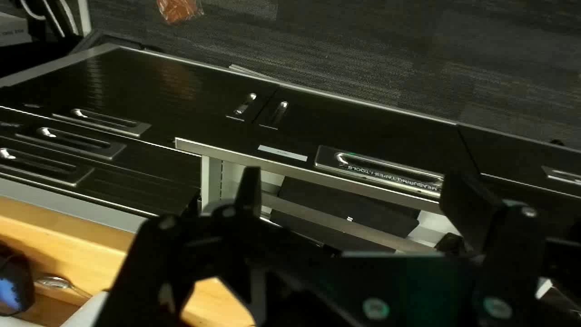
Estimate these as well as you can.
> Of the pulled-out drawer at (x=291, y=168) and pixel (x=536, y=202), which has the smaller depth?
The pulled-out drawer at (x=291, y=168) is in front.
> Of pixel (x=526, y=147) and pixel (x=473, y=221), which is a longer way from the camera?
It's pixel (x=526, y=147).
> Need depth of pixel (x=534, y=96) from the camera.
About 45.4 in from the camera.
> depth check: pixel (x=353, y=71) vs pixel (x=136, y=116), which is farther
Pixel (x=353, y=71) is the more distant one.
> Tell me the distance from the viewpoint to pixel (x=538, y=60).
That's 43.3 in.
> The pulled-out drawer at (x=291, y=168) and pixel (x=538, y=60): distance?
My estimate is 43.2 in.
